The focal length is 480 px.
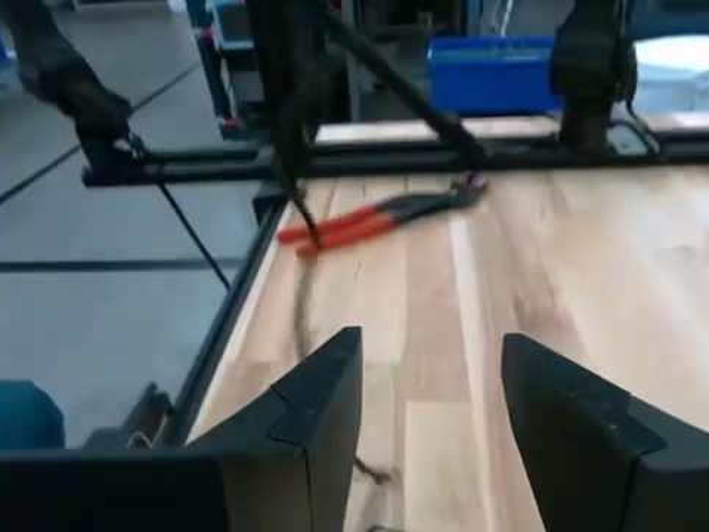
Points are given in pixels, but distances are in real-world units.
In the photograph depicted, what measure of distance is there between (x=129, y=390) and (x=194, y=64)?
3.64m

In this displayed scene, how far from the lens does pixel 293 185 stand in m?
0.58

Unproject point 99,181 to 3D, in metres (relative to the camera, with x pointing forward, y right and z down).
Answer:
(0.638, -0.326, -0.109)

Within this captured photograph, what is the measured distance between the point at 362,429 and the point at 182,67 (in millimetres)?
4572

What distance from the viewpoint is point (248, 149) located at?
2.134 ft

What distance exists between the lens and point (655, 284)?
0.38 m

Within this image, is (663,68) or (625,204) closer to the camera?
(625,204)

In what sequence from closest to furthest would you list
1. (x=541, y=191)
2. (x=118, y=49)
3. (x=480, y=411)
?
1. (x=480, y=411)
2. (x=541, y=191)
3. (x=118, y=49)

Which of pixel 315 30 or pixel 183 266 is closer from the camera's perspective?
pixel 315 30

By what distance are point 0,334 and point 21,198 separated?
1116mm

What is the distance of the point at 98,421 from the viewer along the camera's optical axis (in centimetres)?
129.9

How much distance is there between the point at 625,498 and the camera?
5.8 centimetres

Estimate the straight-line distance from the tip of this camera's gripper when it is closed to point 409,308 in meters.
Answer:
0.29

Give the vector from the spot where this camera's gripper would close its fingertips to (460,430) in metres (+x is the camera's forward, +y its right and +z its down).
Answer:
(0.187, 0.048, 0.084)

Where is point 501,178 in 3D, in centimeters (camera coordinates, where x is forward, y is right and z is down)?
(56.3, 17.7, -10.6)

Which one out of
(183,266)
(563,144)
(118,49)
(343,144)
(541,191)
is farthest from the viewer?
(118,49)

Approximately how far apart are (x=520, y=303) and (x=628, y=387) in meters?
0.10

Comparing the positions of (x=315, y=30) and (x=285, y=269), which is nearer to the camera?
(x=285, y=269)

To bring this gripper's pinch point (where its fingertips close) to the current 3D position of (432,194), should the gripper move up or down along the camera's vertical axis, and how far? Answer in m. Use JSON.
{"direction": "up", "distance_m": 0.098}

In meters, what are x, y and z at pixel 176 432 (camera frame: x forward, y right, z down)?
(0.319, -0.115, 0.108)

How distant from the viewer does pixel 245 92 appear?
2480mm

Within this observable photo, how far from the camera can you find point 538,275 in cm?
41.0

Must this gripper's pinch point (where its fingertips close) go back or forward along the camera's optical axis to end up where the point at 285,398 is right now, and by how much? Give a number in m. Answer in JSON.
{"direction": "back", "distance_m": 0.037}

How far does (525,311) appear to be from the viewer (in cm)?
37.6

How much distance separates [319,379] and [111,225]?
2.33 meters

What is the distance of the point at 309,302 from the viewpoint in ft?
1.35

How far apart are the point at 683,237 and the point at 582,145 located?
0.17 m
